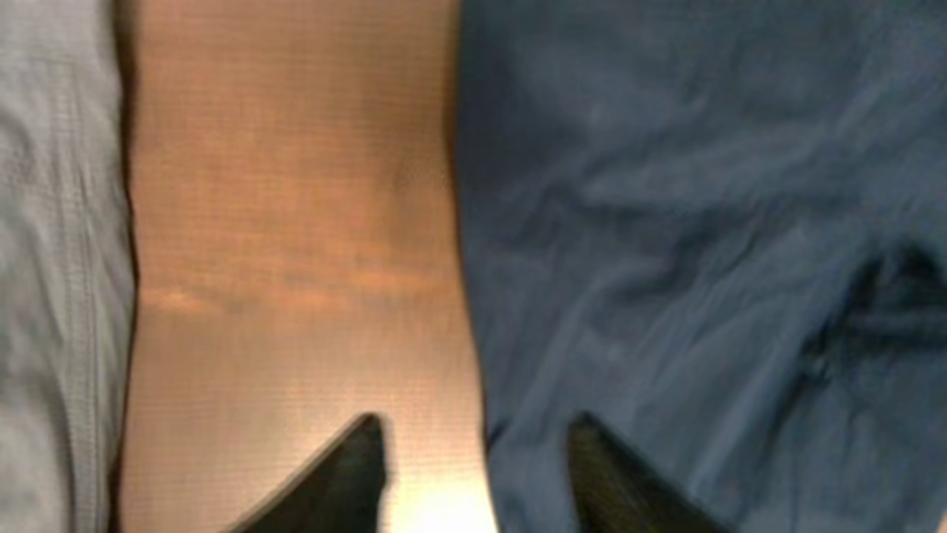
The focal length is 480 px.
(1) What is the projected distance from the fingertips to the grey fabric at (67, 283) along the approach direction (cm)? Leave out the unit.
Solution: 12.6
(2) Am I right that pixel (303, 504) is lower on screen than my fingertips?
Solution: yes
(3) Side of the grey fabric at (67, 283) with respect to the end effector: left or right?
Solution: left
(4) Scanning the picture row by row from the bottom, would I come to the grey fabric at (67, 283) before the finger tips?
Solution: no
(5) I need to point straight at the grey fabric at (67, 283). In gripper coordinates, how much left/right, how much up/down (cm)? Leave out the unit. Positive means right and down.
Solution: [-19.2, 3.3]
